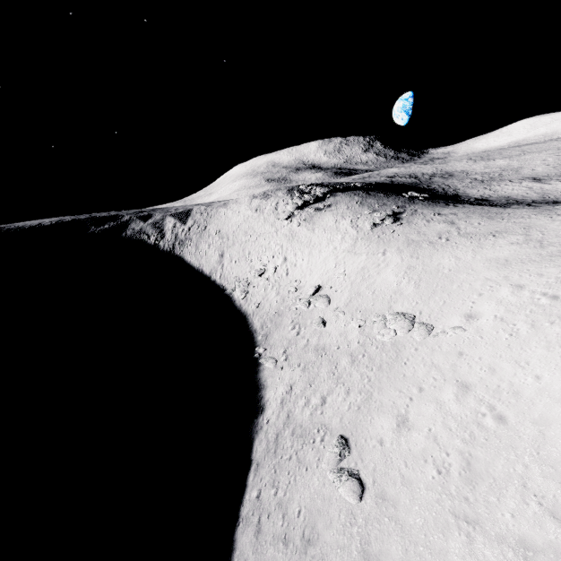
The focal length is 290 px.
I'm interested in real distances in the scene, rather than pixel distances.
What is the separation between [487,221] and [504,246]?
22.1 ft

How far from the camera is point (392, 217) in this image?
114 feet

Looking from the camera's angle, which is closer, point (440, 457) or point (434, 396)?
point (440, 457)

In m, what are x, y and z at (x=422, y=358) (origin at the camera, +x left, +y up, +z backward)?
(-8.18, -4.45, -16.48)

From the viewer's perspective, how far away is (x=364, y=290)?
26408 mm

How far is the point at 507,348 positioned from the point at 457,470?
6860mm

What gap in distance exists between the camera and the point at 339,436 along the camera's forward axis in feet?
46.4

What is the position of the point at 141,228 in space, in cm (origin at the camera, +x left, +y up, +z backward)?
(2300, 868, -4746)

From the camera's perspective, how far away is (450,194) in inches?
1803

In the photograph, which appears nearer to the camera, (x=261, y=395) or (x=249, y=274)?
(x=261, y=395)

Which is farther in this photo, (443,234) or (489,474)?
(443,234)

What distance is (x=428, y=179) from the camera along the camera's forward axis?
211 ft

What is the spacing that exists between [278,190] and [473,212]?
98.4 feet

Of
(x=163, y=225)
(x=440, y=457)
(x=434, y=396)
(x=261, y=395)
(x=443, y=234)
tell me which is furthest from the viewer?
(x=163, y=225)

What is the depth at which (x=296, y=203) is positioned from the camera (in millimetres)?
42725

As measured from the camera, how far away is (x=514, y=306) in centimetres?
1600

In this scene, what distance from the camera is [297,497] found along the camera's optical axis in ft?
39.4

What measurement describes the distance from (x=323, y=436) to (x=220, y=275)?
1084 inches

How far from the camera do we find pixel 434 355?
16211 mm

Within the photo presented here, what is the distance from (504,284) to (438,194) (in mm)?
33351

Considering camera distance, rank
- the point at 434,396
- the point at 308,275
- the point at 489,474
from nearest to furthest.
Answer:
the point at 489,474
the point at 434,396
the point at 308,275

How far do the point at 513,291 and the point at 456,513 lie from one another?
44.0 feet

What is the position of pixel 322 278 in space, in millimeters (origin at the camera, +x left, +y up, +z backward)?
(-4531, 263, -31127)
